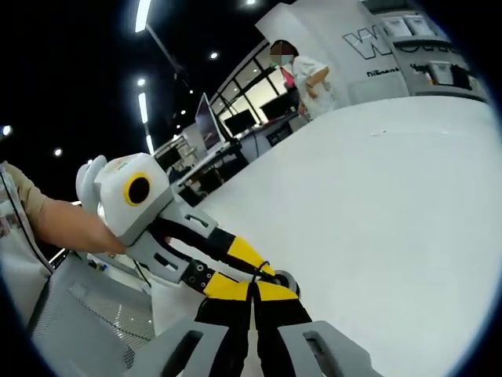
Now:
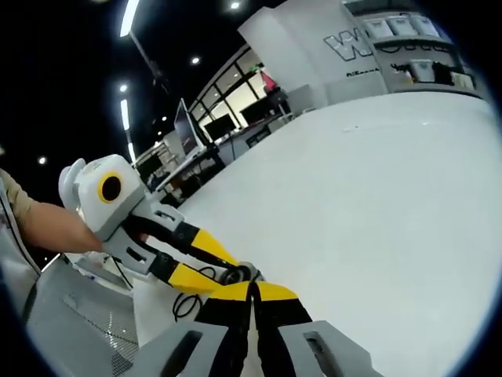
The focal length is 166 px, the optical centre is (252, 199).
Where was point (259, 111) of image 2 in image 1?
[279, 107]
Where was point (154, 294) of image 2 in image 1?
[175, 294]
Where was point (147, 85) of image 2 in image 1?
[166, 79]
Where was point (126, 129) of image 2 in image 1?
[144, 122]
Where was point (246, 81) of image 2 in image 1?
[266, 76]
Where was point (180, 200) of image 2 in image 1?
[198, 193]
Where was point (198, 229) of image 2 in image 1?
[233, 237]
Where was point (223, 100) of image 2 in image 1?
[243, 95]
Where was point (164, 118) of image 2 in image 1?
[183, 112]
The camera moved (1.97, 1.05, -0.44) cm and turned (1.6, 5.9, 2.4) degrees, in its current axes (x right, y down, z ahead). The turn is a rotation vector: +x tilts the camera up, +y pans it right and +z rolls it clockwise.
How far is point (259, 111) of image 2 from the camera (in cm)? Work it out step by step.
Same point in image 1: (279, 107)
Lens distortion: too large to triangulate
Estimated depth ≈ 268.0 cm
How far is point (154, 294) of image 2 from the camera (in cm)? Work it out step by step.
Same point in image 1: (175, 294)
Lens distortion: too large to triangulate
Estimated depth ≈ 19.4 cm
